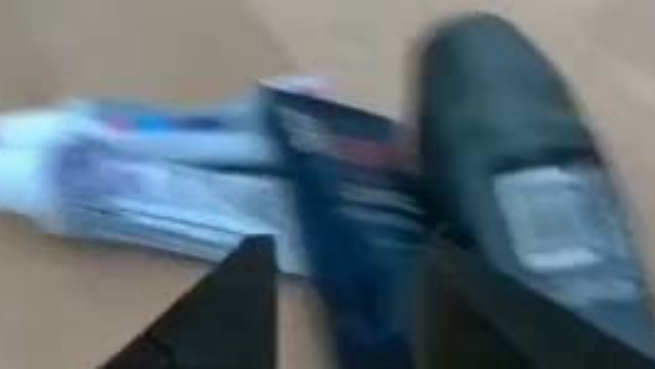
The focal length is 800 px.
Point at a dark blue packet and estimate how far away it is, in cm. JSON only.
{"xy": [343, 146], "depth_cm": 21.8}
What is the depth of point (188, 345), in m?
0.072
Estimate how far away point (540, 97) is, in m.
0.200
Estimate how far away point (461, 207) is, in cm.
19.4
